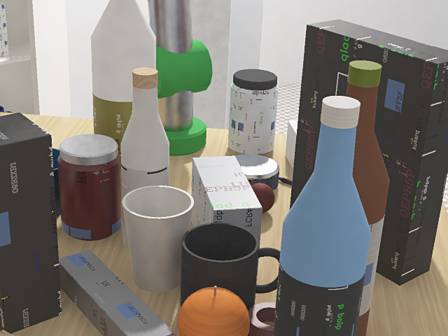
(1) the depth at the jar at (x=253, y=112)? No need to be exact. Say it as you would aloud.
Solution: one hundred nineteen centimetres
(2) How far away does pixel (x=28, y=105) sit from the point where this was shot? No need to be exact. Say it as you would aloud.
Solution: two hundred forty-two centimetres
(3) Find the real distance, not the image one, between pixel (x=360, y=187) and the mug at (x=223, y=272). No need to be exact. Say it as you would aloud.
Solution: eighteen centimetres
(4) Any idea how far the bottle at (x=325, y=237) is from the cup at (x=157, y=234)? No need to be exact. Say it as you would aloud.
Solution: twenty-seven centimetres
